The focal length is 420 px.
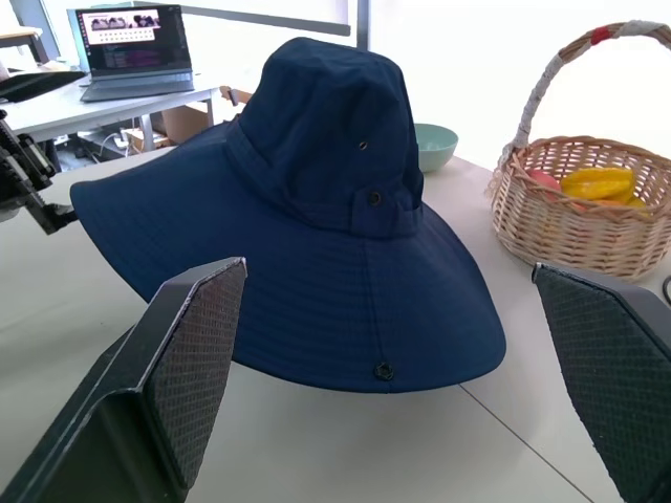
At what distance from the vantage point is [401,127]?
10.72 inches

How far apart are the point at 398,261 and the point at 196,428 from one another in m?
0.206

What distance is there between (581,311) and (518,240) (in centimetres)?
44.1

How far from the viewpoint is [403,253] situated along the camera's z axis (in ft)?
0.897

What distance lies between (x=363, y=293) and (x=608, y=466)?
169 millimetres

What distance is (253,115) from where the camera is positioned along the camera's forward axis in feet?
0.917

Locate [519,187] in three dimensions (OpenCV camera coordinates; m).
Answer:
(0.222, -0.076, 0.491)

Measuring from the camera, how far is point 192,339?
0.235ft

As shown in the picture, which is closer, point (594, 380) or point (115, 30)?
point (594, 380)

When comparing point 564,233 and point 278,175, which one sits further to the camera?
point 564,233

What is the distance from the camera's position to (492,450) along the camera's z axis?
0.304m

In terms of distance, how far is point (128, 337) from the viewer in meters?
0.065

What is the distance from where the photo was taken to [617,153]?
0.549 metres

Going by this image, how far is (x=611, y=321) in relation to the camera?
0.074 m

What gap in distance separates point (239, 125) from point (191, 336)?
248 mm

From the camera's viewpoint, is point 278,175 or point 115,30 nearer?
point 278,175

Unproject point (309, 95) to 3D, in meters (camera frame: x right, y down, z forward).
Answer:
(-0.014, -0.095, 0.254)

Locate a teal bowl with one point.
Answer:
[435, 145]
